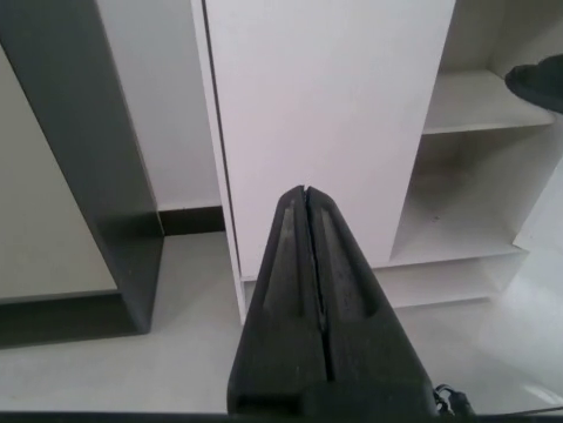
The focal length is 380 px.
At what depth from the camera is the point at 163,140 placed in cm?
77.9

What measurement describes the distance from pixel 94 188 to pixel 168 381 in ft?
1.17

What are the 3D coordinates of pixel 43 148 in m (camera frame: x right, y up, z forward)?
(-0.285, 0.075, 0.453)

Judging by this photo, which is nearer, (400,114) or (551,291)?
(400,114)

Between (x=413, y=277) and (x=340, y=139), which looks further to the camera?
(x=413, y=277)

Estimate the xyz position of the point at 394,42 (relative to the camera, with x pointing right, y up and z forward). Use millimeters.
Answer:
(125, 186, 426)

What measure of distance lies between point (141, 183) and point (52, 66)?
347 mm

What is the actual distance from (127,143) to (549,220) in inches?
29.14

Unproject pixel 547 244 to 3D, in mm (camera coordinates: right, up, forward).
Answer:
(448, -57, 650)

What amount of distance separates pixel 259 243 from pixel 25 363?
1.635 feet

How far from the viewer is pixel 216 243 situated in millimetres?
910

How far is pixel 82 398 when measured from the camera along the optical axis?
64.0 centimetres

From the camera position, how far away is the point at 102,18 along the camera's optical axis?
2.050 ft

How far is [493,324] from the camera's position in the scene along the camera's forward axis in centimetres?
74.8

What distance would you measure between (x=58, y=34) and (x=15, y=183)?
0.20 m

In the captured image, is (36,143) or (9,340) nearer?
(36,143)

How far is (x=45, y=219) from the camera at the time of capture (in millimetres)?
518

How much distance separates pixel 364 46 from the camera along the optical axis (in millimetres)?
424

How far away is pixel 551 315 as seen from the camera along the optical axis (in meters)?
0.76

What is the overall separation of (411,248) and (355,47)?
0.39m

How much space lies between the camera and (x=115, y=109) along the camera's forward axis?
66.6cm
